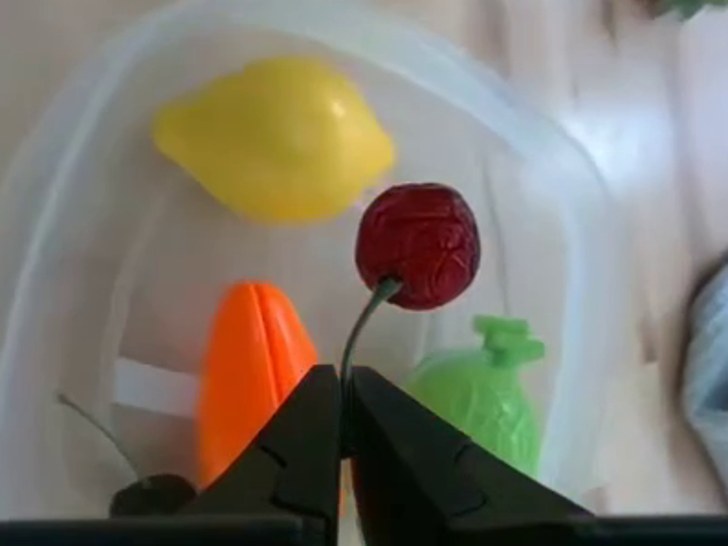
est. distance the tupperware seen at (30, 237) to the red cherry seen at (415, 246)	4 inches
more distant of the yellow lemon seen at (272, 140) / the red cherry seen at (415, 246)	The yellow lemon
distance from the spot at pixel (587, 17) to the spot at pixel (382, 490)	10 inches
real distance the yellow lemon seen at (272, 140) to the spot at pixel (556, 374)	7 inches
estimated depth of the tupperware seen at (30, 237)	6 inches
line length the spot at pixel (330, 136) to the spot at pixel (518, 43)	5 inches
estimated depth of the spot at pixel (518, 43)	10 inches
